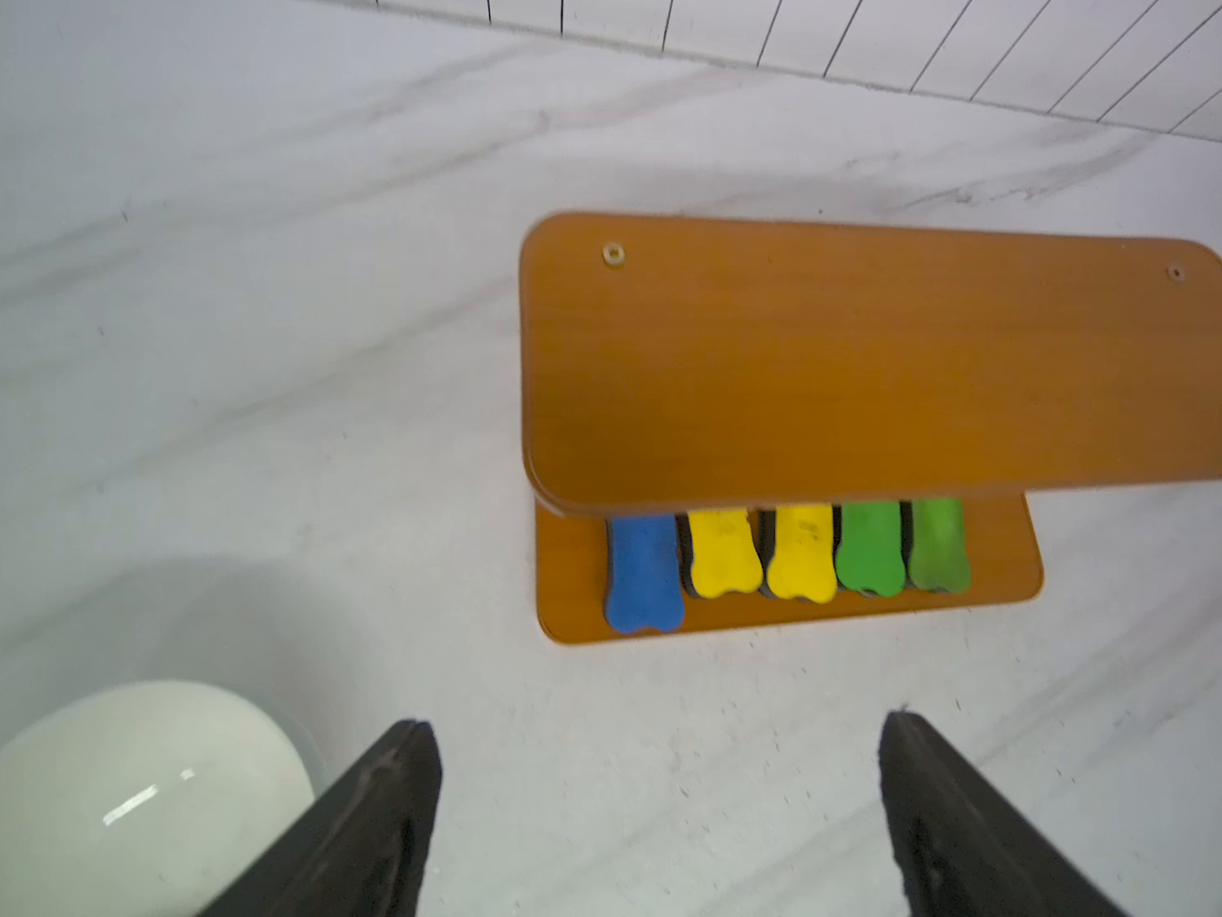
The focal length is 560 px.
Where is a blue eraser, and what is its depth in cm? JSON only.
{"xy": [644, 548], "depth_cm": 27.0}
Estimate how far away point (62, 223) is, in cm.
29.8
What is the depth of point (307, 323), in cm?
30.6
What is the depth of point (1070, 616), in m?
0.336
